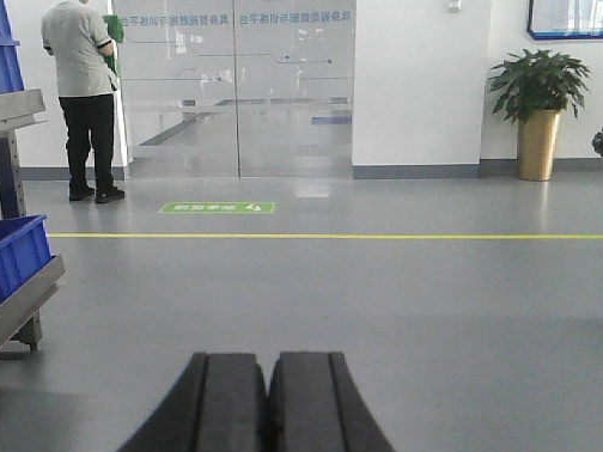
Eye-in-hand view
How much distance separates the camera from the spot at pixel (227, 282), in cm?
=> approx. 257.8 cm
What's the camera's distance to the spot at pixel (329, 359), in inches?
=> approx. 4.6 in
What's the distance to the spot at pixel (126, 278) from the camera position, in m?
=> approx. 2.626 m
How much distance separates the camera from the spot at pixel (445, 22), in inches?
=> approx. 165.9 in
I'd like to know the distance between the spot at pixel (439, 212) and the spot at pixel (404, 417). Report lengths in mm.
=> approx. 2106 mm
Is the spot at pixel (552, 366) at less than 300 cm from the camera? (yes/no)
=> yes
